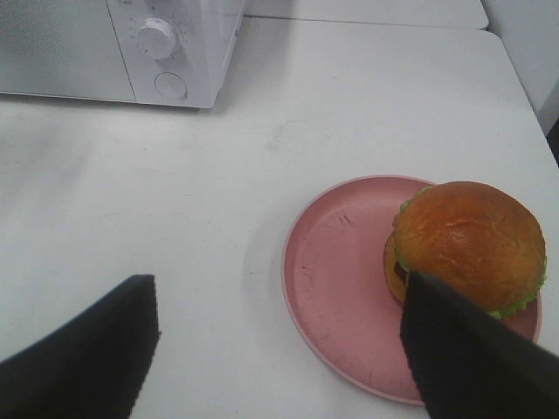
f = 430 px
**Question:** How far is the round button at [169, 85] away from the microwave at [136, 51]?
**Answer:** 5.0 cm

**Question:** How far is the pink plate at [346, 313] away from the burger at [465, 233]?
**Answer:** 14.0 cm

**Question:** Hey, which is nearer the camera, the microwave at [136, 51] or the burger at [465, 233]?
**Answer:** the burger

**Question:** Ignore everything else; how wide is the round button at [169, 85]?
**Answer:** 3.5 cm

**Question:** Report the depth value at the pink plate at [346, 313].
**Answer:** 37.2 cm

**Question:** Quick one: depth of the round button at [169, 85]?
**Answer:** 50.4 cm

